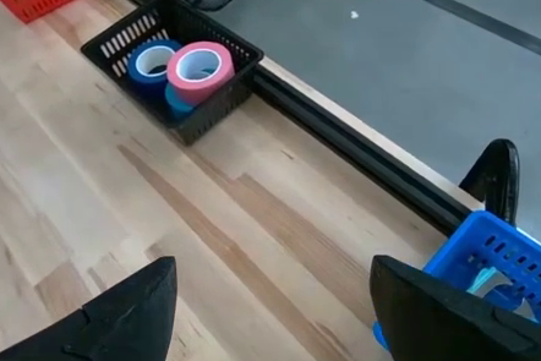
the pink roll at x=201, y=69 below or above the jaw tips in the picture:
above
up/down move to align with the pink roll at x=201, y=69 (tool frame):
up by 0.04 metres
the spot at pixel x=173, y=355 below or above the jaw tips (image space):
below
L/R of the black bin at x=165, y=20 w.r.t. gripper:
left
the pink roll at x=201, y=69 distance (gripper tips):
0.32 metres
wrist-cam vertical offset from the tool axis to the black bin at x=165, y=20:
up by 0.09 metres
